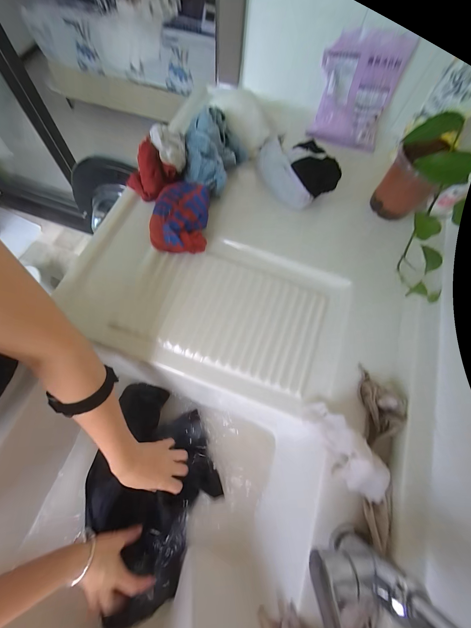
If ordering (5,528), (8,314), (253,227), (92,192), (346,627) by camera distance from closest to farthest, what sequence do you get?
(8,314) → (346,627) → (5,528) → (253,227) → (92,192)

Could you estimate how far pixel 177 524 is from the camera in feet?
1.29

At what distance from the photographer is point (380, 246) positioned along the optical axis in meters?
0.57

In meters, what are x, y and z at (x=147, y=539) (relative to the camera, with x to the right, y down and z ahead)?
(-0.151, 0.388, 0.382)

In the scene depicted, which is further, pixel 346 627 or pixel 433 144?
pixel 433 144

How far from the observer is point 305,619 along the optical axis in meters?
0.26

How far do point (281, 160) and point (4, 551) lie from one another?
32.11 inches

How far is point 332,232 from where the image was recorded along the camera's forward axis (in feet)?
1.92

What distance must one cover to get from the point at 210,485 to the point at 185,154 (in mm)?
623

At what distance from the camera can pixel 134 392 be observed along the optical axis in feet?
1.52

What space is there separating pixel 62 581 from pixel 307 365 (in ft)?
1.43

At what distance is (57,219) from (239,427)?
191.3 cm

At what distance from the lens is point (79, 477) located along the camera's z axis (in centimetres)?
42.0

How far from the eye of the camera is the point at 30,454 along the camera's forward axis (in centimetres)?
40.2

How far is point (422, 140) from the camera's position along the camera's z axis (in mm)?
428

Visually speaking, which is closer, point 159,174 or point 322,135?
point 159,174

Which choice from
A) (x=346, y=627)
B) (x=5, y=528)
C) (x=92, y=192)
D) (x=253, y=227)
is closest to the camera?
(x=346, y=627)

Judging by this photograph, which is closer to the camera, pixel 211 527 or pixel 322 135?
pixel 211 527

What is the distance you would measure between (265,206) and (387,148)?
36.5cm

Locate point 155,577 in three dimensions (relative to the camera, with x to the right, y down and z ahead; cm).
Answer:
(-13.1, 42.8, 35.9)

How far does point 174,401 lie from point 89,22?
103.20 inches

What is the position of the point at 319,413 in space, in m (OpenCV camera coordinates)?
(0.120, 0.145, 0.348)

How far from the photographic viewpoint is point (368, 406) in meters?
0.36
